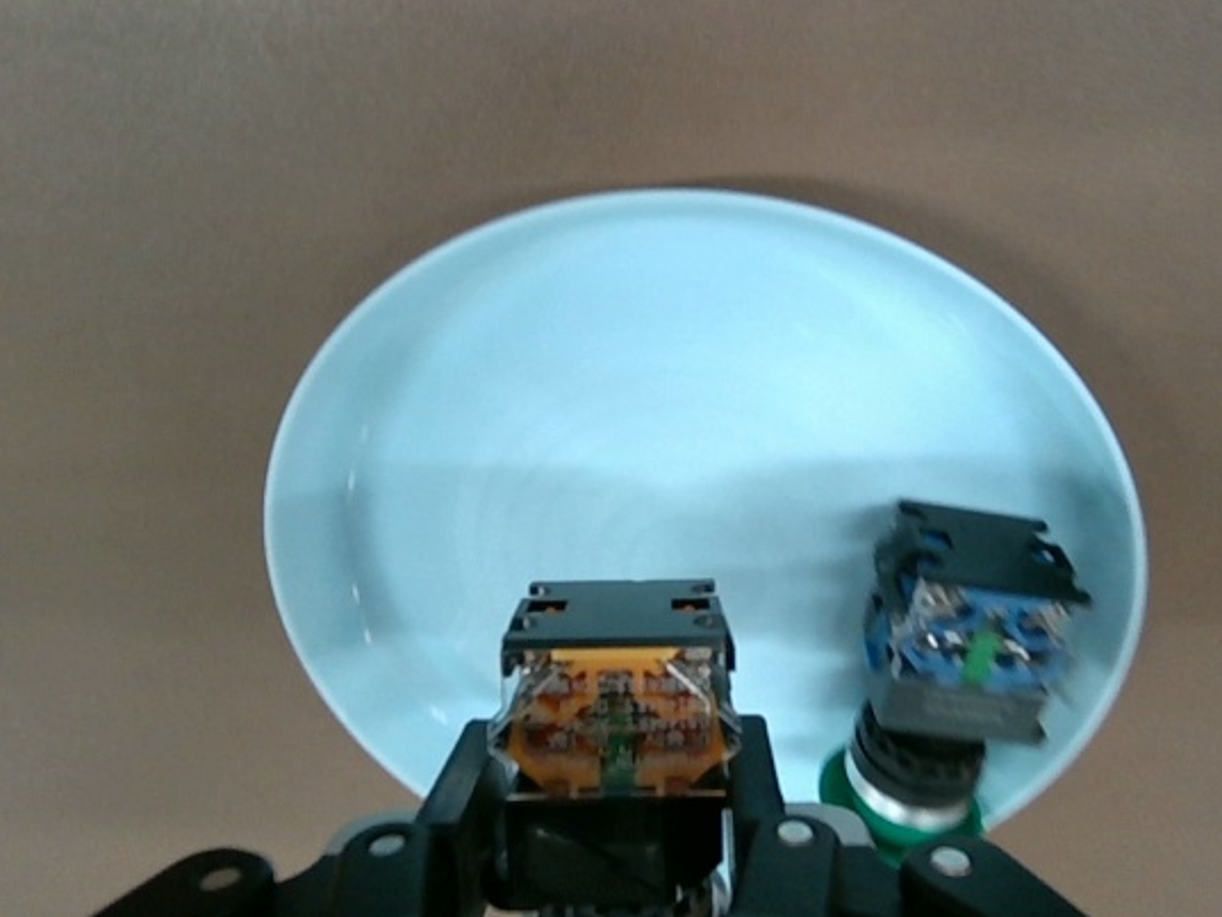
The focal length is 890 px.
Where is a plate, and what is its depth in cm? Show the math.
Location: (688, 383)
Edge pixels: (268, 476), (1141, 522)
Apparent size = sqrt((1141 - 268)^2 + (522 - 476)^2) = 874 px
Physical size ≈ 17.3 cm
Depth = focal length * physical size / apparent size = 890 * 17.3 / 874 = 17.6 cm
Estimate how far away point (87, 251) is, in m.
0.182
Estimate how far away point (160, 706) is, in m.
0.247
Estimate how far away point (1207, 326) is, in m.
0.165
